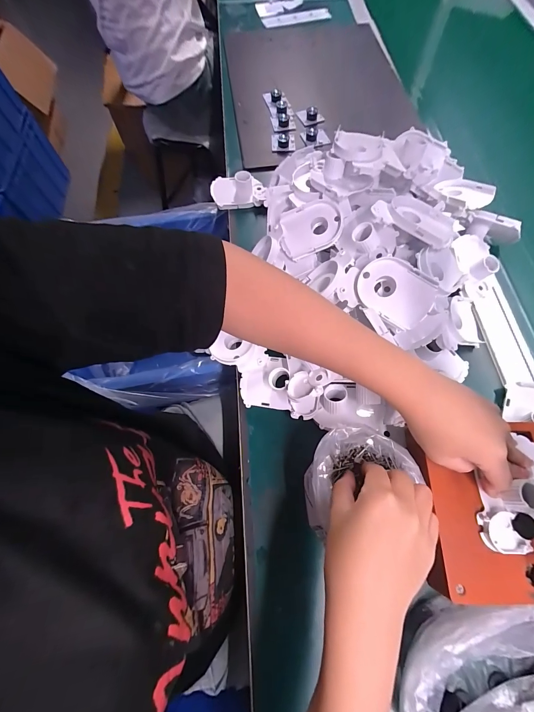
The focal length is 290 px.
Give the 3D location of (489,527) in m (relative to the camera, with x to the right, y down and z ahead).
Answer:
(0.196, 0.152, 0.240)

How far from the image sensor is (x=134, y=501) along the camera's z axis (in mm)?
211

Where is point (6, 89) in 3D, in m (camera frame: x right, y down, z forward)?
(-0.929, -0.953, 1.156)

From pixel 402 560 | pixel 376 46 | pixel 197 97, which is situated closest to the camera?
pixel 402 560

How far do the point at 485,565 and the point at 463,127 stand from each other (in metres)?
1.682

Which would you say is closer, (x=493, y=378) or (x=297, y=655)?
(x=297, y=655)

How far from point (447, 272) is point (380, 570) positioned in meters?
0.327

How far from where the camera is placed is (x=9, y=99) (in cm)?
117.6

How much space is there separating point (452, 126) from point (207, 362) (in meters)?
1.547

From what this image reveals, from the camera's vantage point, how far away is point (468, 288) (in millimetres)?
409

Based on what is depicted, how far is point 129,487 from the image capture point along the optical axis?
8.30 inches

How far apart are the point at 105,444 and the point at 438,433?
0.838 feet

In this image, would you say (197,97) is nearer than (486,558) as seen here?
No

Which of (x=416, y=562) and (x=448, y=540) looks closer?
(x=416, y=562)

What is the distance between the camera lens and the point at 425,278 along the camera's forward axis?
32.0 centimetres

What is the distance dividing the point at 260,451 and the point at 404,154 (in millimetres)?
423

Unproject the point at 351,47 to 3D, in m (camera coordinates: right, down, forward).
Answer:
(0.216, -0.763, 0.753)

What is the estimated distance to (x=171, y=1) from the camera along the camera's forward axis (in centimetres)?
79.8

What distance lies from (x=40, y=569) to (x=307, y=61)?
1.167m

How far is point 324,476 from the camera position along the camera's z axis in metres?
0.252

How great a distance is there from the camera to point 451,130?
129.0cm

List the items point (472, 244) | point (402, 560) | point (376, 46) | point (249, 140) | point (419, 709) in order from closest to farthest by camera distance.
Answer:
point (402, 560) < point (419, 709) < point (472, 244) < point (249, 140) < point (376, 46)

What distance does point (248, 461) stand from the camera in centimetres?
34.9
